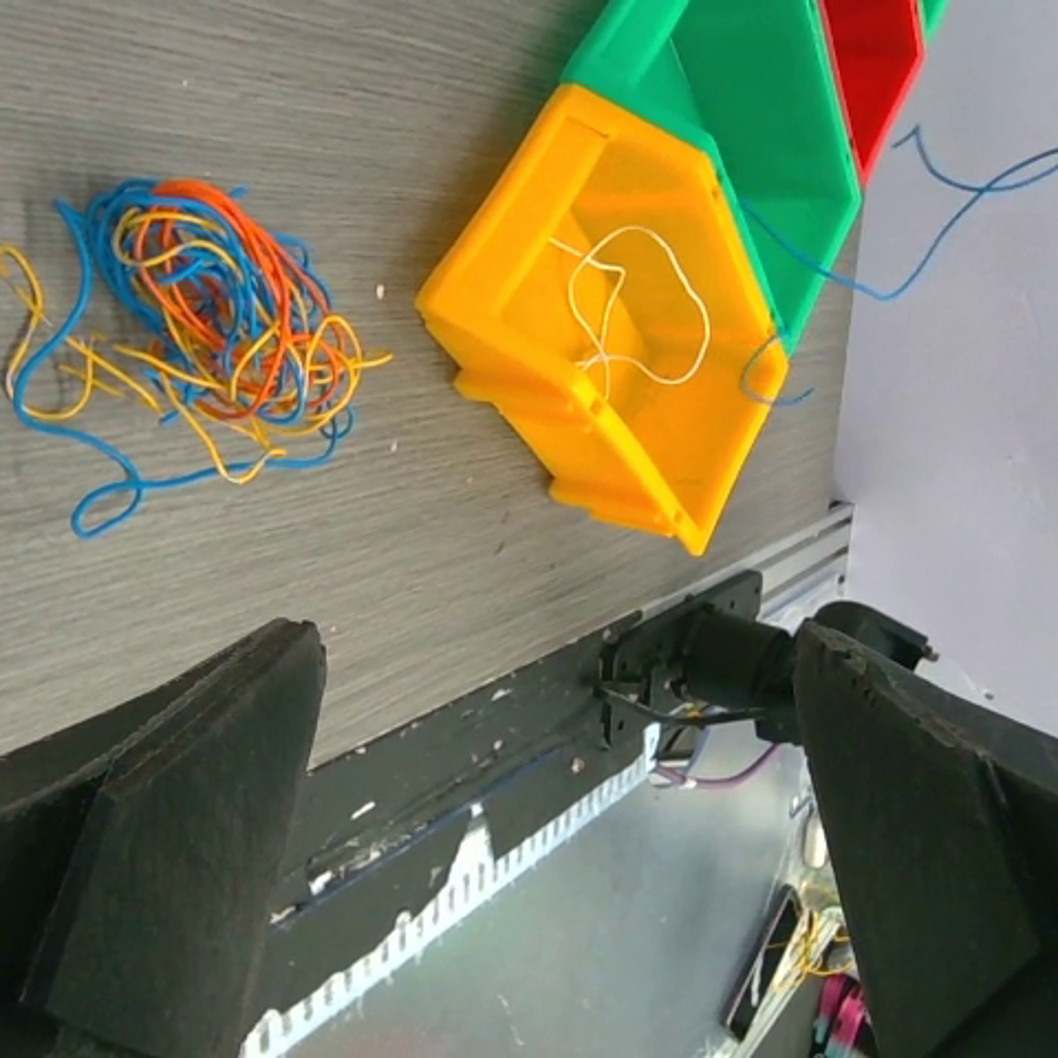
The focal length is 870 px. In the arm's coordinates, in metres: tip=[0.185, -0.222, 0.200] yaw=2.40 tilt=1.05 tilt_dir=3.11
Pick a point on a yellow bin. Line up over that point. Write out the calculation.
Yellow bin: pixel (600, 164)
Where the gripper would land: (59, 495)
Error right in the image ≈ 0.215 m
Error up in the image ≈ 0.110 m
Image right, in the arm's axes = (cos(yaw), sin(yaw)) = (cos(2.40), sin(2.40)) = (-0.737, 0.675)
Image up, in the arm's axes = (-sin(yaw), cos(yaw)) = (-0.675, -0.737)
Move = error right × image right + error up × image up = 0.215 × (-0.737, 0.675) + 0.110 × (-0.675, -0.737) = (-0.233, 0.064) m
Goal = tip + move = (0.185, -0.222) + (-0.233, 0.064) = (-0.048, -0.158) m
Length of the move = √((-0.233)² + 0.064²) = 0.242 m
Lined up to begin with (within 0.02 m)? 0.242 ≥ 0.02, so no
